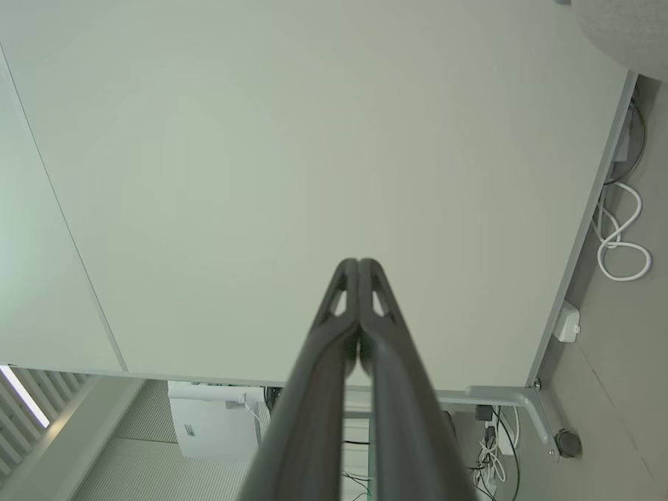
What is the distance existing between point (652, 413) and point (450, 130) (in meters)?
0.646

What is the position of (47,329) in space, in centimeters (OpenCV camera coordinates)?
(-79.1, 21.7, 102.0)

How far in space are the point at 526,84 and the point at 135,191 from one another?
0.794 m

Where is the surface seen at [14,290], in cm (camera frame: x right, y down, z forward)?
(-83.0, 10.4, 95.8)

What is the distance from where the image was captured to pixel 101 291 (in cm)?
93.2

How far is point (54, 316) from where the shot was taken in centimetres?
99.4

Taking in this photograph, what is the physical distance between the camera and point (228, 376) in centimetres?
105.6

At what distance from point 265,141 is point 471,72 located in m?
0.397

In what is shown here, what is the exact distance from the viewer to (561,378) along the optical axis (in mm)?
922

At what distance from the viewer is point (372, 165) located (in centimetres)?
70.6

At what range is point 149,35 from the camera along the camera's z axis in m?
0.628

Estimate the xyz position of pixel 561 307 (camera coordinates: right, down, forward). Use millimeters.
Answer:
(552, 141, 827)

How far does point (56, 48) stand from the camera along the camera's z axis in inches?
25.52

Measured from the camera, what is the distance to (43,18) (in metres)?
0.625

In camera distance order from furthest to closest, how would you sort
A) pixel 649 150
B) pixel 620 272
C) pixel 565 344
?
pixel 565 344 > pixel 620 272 > pixel 649 150

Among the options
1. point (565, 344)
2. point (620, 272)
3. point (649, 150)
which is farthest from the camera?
point (565, 344)

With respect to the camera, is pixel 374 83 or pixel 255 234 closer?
pixel 374 83

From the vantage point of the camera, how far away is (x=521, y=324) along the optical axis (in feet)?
2.849

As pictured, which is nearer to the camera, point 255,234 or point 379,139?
point 379,139

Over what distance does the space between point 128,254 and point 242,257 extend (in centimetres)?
27.1

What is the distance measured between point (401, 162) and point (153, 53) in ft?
1.589

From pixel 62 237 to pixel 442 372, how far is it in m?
1.002

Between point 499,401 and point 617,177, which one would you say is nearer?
point 617,177
